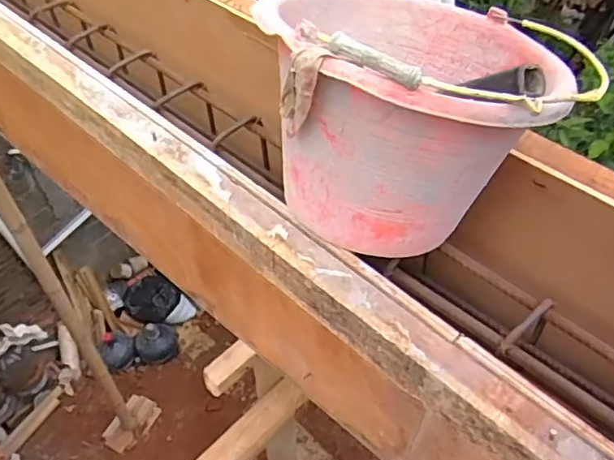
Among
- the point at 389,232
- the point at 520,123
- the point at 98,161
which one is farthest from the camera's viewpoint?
the point at 98,161

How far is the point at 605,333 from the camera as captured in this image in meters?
0.630

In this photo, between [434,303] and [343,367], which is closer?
[434,303]

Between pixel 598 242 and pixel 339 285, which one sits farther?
pixel 598 242

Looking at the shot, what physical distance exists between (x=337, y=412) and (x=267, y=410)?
242mm

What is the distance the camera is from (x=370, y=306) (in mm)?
523

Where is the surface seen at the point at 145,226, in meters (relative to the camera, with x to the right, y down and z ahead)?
(-0.254, -0.005, 0.915)

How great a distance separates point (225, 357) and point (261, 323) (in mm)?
113

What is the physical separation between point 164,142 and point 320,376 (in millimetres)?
352

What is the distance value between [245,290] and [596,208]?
44.8 centimetres

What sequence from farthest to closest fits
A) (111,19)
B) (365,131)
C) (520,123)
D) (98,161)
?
(111,19) → (98,161) → (365,131) → (520,123)

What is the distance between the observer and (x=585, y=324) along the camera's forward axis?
0.644 metres

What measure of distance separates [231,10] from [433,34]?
0.316 m

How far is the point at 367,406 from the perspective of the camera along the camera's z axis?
71.2 centimetres

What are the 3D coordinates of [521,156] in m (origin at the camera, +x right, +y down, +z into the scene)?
(0.229, -0.079, 0.605)

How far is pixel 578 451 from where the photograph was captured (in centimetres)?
44.1

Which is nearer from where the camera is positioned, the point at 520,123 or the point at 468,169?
the point at 520,123

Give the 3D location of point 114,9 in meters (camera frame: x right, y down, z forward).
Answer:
(-0.347, -0.400, 1.039)

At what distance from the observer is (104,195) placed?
96.9 centimetres

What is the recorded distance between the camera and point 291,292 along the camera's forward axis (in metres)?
0.583

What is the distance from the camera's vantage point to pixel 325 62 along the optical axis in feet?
1.375

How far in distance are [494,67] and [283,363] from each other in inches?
19.03

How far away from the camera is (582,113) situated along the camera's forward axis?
2585mm
